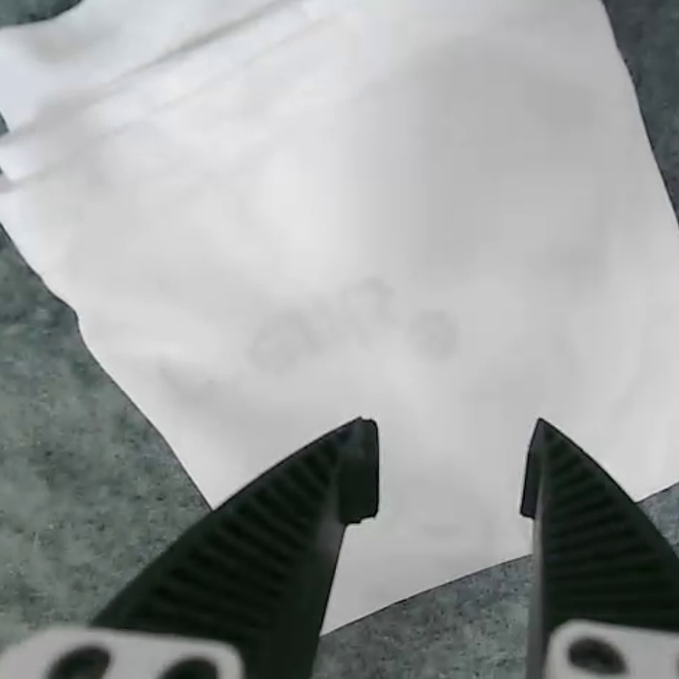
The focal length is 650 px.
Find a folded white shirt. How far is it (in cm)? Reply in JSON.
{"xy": [366, 232], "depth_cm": 17.0}
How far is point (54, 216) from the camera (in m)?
0.17
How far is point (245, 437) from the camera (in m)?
0.19
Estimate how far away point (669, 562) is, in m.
0.09
